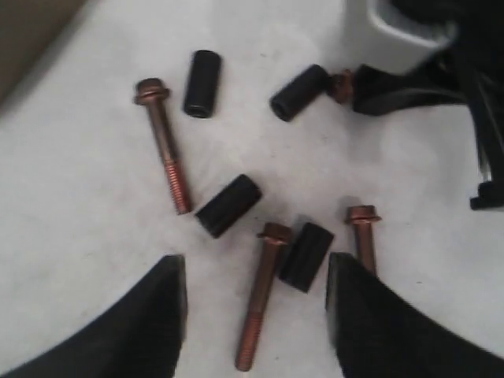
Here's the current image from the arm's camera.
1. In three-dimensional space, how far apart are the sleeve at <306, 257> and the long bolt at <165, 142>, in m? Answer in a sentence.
The actual distance between the sleeve at <306, 257> and the long bolt at <165, 142> is close to 0.095 m.
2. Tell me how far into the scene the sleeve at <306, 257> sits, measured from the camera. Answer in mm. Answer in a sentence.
Seen from the camera, the sleeve at <306, 257> lies at a depth of 202 mm.
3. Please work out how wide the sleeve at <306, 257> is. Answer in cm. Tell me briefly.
The estimated width of the sleeve at <306, 257> is 1.9 cm.
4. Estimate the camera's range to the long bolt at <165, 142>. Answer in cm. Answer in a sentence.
The long bolt at <165, 142> appears at a camera distance of 20.5 cm.
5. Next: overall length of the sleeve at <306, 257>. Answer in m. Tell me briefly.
Tip to tip, the sleeve at <306, 257> measures about 0.034 m.
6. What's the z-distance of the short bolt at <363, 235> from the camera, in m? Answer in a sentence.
The short bolt at <363, 235> lies at roughly 0.215 m from the camera.
